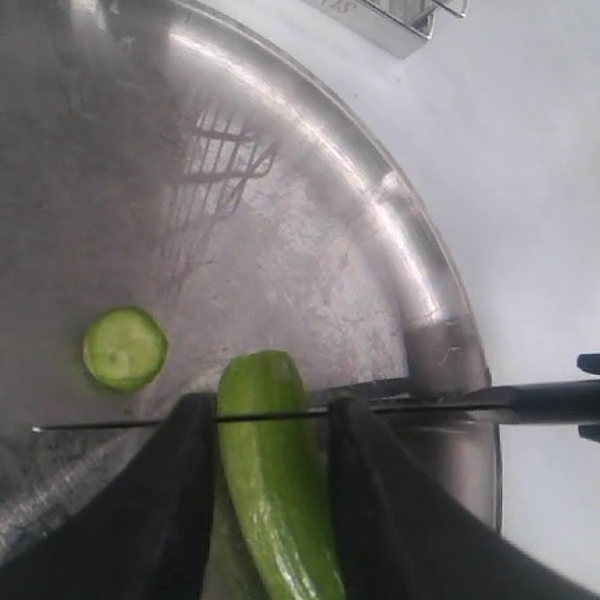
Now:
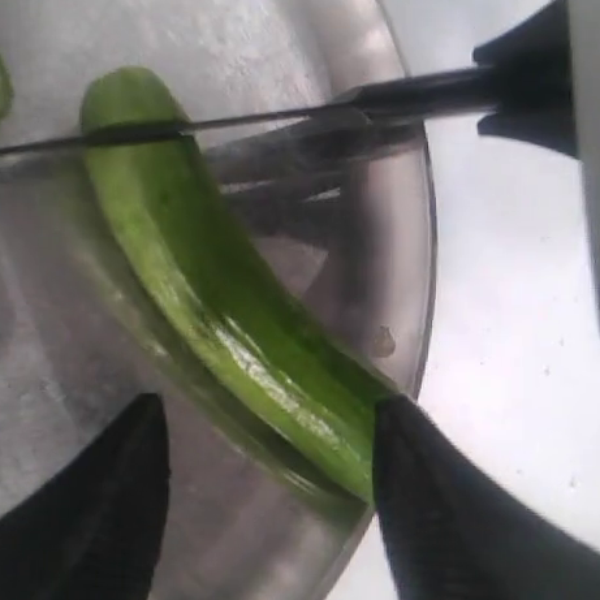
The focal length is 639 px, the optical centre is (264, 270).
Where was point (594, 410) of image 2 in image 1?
out of view
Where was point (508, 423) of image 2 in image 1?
out of view
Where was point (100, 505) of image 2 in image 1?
on the gripper
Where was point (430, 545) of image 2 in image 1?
on the gripper
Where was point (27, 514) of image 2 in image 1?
on the gripper
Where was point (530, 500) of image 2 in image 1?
on the gripper
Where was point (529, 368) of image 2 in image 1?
out of view
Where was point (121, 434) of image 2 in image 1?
on the gripper
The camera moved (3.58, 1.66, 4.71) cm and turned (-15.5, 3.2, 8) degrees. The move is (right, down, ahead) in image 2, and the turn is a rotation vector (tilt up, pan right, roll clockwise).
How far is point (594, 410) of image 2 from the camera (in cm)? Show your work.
In image 1: out of view, so can't triangulate
Depth by eye ≈ 27.2 cm
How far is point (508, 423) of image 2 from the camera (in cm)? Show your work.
In image 1: out of view, so can't triangulate
Depth by eye ≈ 24.5 cm
